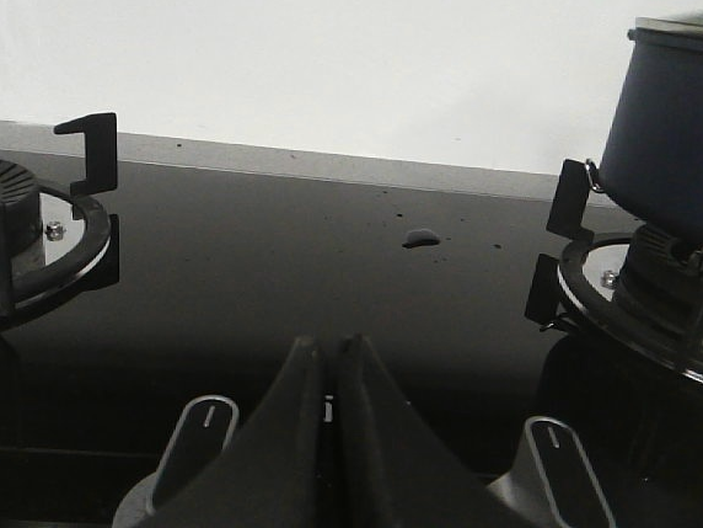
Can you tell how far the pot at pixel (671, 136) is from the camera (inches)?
The depth is 10.9 inches.
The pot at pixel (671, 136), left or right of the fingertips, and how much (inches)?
Best guess: 6.1 inches right.
